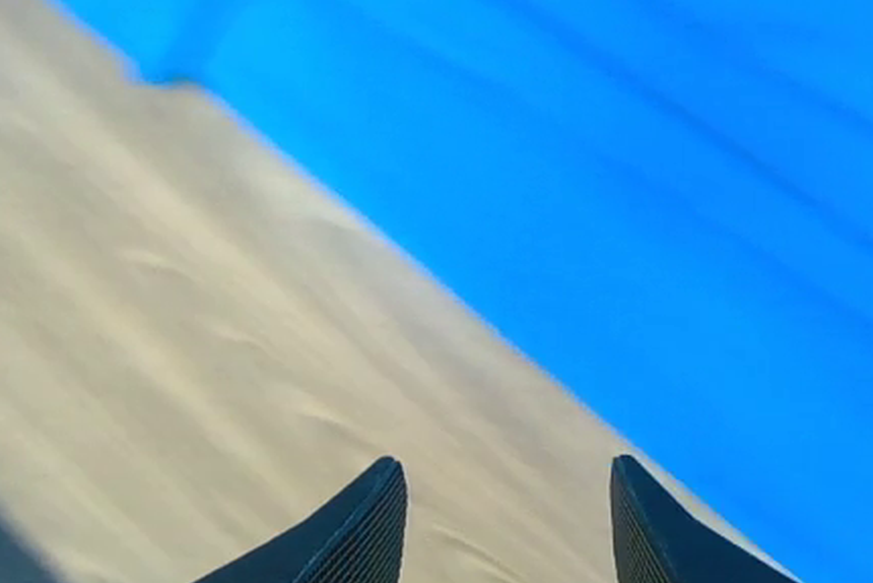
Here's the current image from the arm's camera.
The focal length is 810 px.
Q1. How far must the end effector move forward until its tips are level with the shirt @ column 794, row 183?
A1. About 10 centimetres, forward only.

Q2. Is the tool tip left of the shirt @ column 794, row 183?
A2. Yes

